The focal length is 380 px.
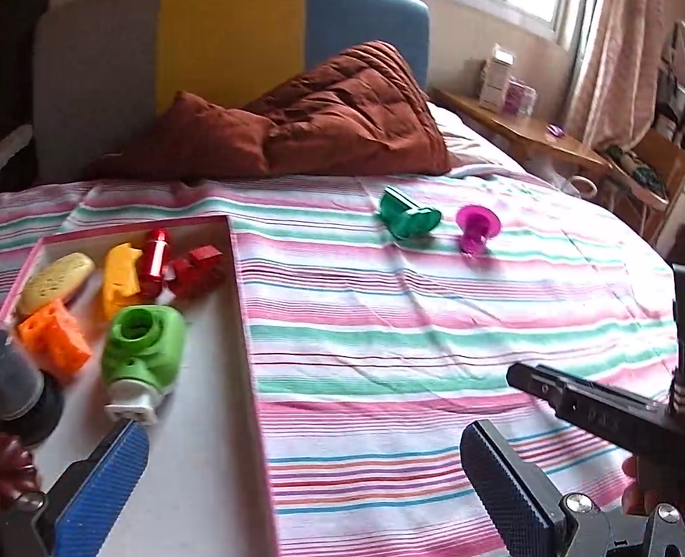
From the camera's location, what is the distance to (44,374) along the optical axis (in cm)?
17.8

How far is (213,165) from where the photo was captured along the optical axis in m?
0.42

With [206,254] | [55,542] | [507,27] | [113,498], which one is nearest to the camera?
[55,542]

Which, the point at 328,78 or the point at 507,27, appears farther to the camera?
the point at 507,27

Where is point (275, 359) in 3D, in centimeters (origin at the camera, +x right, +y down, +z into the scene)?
(-4.4, 5.4, 24.3)

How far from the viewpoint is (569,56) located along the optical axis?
1314mm

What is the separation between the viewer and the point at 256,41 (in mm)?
801

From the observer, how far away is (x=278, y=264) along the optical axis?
1.060ft

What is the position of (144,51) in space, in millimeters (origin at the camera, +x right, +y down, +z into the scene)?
(-476, -592, 725)

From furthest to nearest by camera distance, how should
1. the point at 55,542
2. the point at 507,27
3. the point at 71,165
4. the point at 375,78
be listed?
the point at 507,27 > the point at 71,165 > the point at 375,78 > the point at 55,542

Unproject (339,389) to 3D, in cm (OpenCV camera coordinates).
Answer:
(-0.2, 7.1, 23.6)

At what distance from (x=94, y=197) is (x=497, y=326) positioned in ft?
1.51

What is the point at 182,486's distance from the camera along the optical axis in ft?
0.53

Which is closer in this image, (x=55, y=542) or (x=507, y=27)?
(x=55, y=542)

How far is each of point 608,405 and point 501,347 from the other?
0.15 m

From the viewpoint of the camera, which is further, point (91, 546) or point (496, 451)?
point (496, 451)

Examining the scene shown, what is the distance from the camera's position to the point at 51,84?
0.67 meters

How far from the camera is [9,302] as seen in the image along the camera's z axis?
20.2cm

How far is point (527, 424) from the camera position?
237 millimetres

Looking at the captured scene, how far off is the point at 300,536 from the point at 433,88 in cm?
146.2

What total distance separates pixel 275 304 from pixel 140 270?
0.11m

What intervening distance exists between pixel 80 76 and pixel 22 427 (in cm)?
96.1

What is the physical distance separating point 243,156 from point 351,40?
2.240ft
